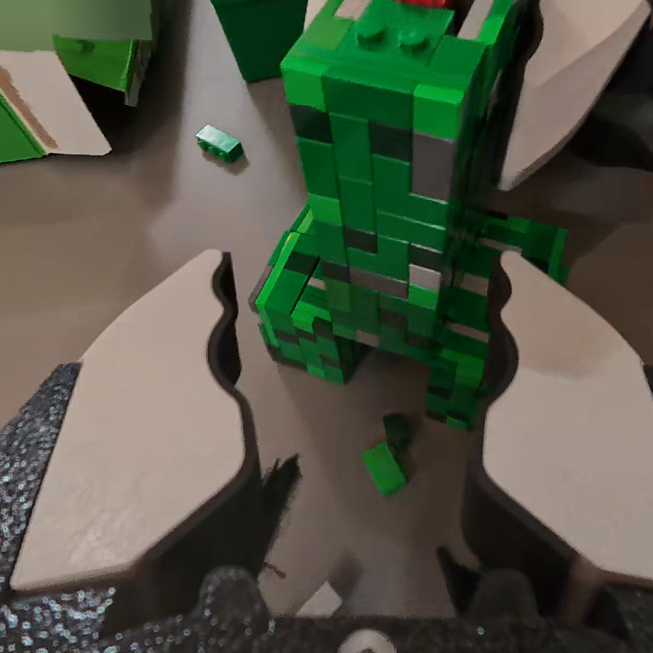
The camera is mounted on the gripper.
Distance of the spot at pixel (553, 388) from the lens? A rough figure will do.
Close to 8 cm.
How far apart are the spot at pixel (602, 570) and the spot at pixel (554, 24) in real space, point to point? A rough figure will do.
Somewhere around 11 cm.
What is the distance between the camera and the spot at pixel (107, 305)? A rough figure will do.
It's 25 cm away.
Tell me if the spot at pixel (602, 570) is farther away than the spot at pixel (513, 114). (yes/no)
No.
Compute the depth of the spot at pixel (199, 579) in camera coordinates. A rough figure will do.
7 cm or so.
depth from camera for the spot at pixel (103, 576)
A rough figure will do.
About 6 cm.
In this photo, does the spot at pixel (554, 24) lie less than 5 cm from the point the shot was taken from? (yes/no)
No.
